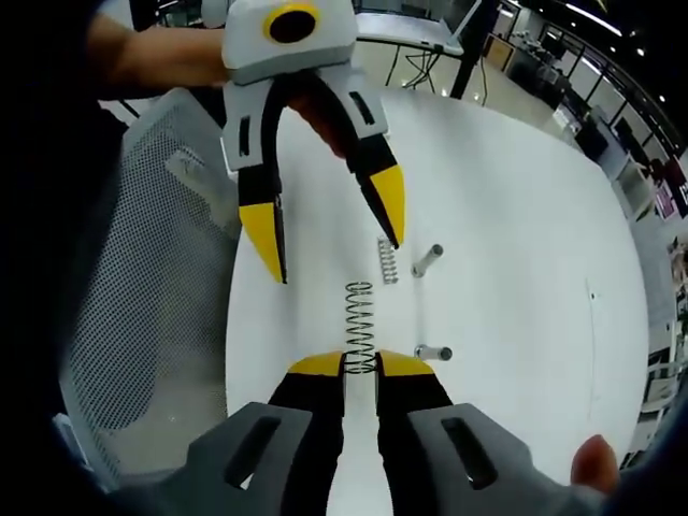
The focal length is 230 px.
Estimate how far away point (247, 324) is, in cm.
21.0
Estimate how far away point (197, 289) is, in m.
0.224
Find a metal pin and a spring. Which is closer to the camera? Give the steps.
Metal pin: pixel (435, 252), depth ≈ 18.9 cm
Spring: pixel (385, 252), depth ≈ 24.8 cm
Compare the depths: 18.9 < 24.8
Closer to the camera: metal pin
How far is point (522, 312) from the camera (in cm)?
22.9
